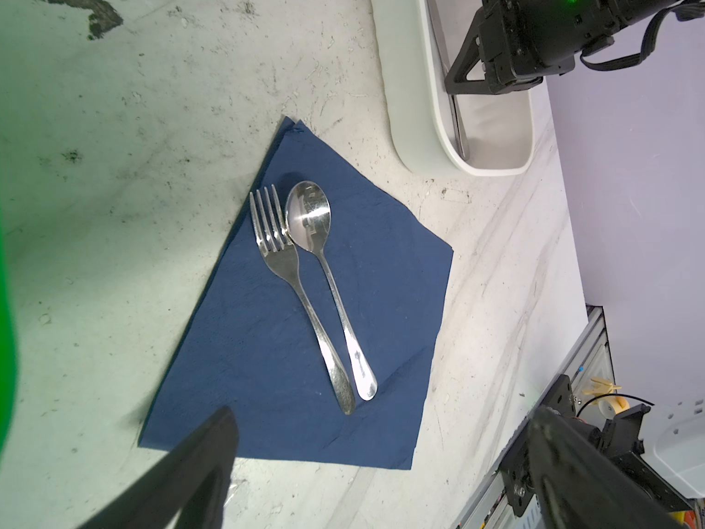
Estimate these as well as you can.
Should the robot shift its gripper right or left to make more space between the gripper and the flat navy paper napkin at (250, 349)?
Right
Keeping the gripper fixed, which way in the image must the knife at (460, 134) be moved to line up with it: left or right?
Left
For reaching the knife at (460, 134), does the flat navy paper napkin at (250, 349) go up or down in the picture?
Up
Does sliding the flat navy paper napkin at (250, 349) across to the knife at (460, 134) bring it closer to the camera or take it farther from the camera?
Farther
